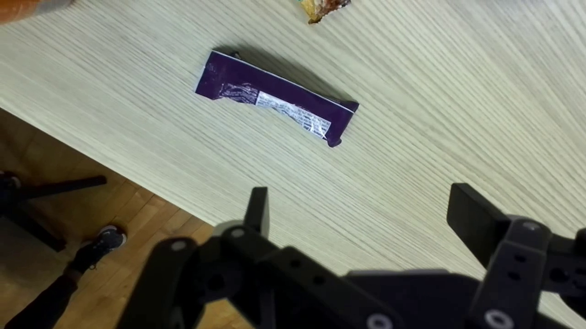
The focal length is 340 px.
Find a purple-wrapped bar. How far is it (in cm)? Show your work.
Location: (232, 79)
Edges: (204, 69), (346, 125)
Size in pixels = √((346 − 204)² + (125 − 69)²) = 153 px
Real size ≈ 13.4 cm
Distance = focal length × real size / size in pixels = 340 × 13.4 / 153 = 29.8 cm
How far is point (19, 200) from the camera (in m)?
1.240
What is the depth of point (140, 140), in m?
0.355
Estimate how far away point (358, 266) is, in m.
0.426
